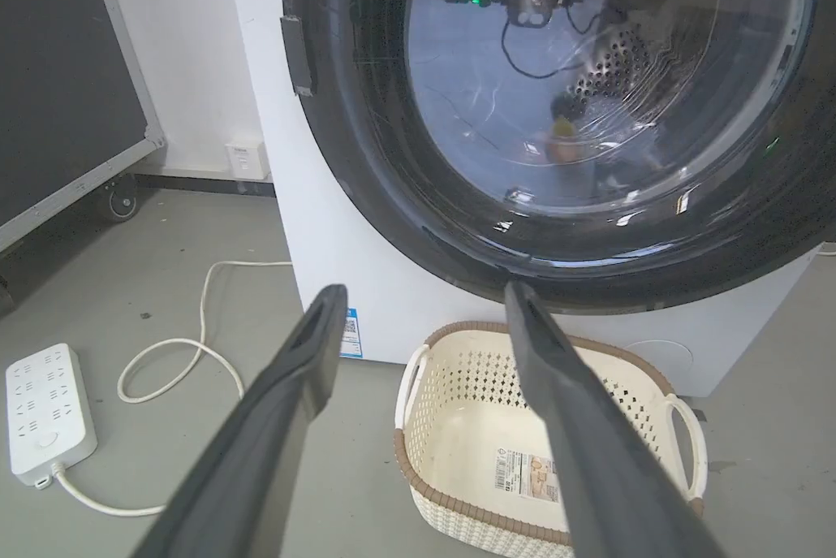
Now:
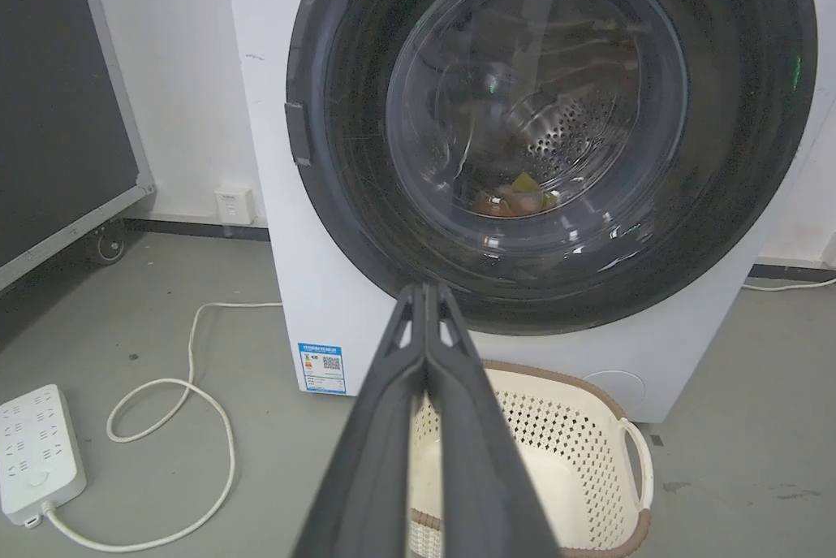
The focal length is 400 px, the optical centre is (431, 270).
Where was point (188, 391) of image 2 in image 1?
[200, 351]
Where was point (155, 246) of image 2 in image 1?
[168, 203]
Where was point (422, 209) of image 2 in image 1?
[445, 151]
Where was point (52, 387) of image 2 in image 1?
[62, 346]
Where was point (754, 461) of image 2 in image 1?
[808, 442]
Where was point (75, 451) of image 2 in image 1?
[85, 411]
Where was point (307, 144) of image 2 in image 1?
[308, 68]
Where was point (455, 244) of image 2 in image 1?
[484, 193]
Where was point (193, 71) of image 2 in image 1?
[197, 11]
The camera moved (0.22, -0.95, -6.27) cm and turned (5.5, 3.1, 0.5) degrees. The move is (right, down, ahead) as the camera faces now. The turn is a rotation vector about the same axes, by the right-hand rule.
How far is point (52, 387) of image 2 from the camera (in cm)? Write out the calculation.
Match in image 1: (62, 346)
Lens distortion: too large to triangulate
Depth ~ 66.6 cm
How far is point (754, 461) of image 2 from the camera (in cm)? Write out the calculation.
Match in image 1: (808, 442)
Lens distortion: too large to triangulate
Depth ~ 62.5 cm
